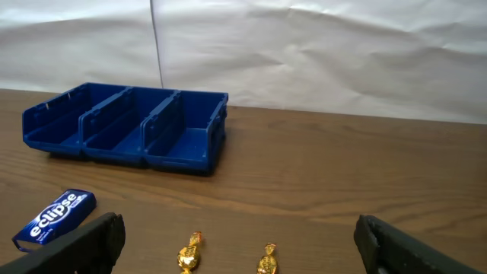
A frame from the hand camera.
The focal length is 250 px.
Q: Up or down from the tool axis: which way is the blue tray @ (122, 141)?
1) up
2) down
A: 2) down
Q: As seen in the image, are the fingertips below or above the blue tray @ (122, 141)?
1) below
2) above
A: 1) below
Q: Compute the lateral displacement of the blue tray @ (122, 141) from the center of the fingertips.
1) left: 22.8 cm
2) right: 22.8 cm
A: 1) left: 22.8 cm
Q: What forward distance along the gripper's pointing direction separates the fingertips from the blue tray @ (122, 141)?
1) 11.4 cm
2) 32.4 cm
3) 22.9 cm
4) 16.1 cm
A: 2) 32.4 cm
